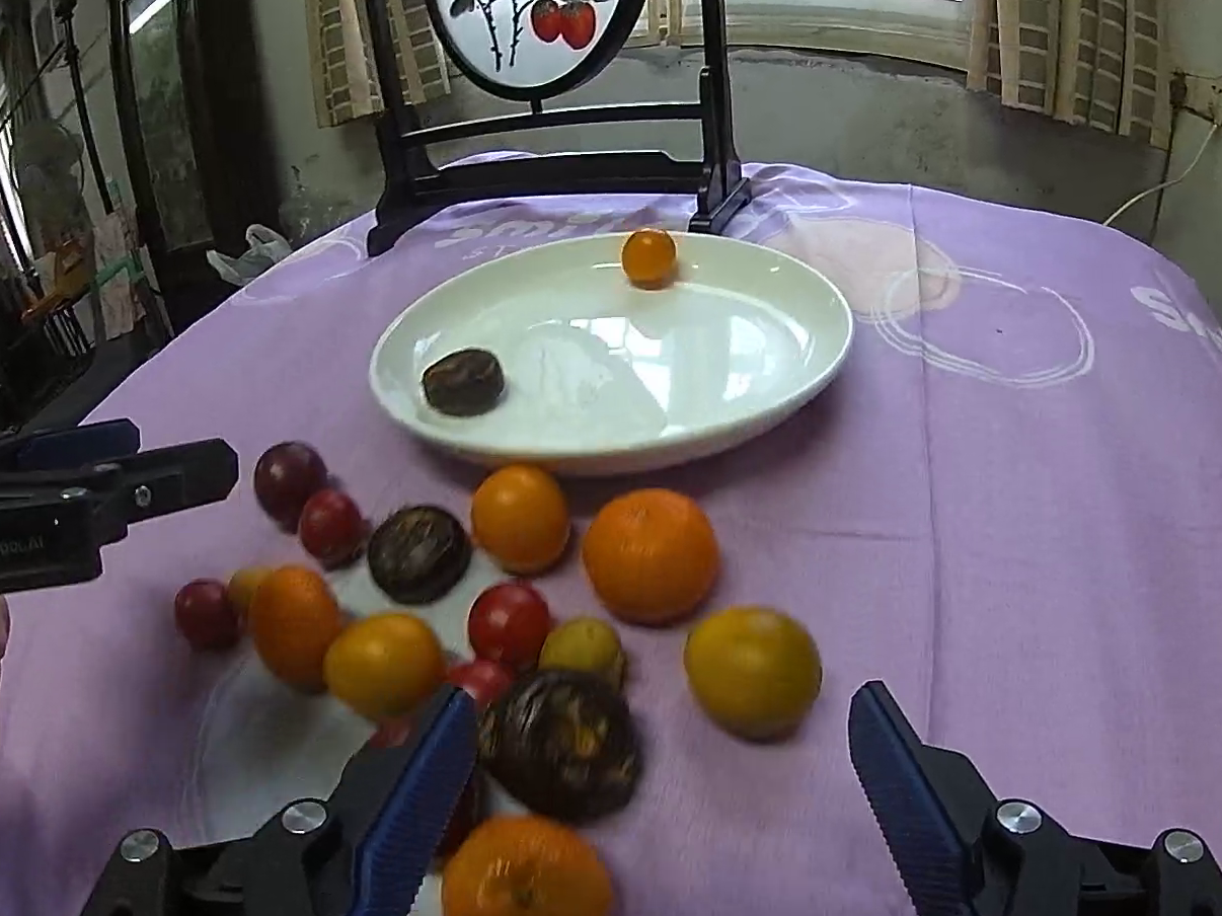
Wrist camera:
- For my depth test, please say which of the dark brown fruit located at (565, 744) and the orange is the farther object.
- The dark brown fruit.
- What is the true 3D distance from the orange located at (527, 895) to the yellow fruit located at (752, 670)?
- Roughly 8.5 cm.
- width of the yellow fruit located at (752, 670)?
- Roughly 3.9 cm.
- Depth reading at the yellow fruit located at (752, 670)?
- Roughly 16.9 cm.
